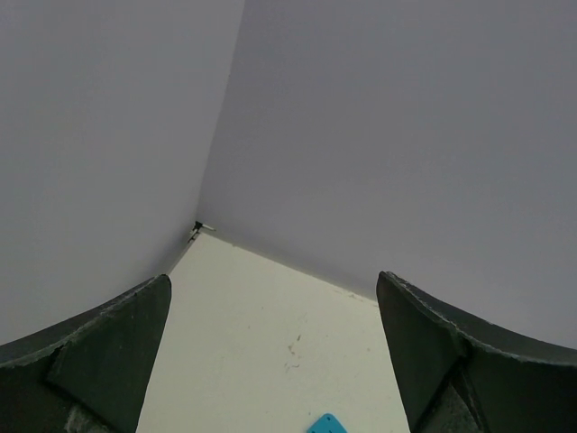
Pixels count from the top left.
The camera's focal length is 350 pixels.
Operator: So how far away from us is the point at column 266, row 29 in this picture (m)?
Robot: 0.672 m
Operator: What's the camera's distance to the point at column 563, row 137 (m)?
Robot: 0.663 m
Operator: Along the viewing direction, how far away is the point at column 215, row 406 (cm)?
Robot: 57.2 cm
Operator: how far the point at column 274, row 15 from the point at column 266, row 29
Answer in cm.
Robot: 2.9 cm
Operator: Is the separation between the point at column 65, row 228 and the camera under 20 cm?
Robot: no
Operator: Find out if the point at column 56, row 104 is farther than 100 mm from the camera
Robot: yes
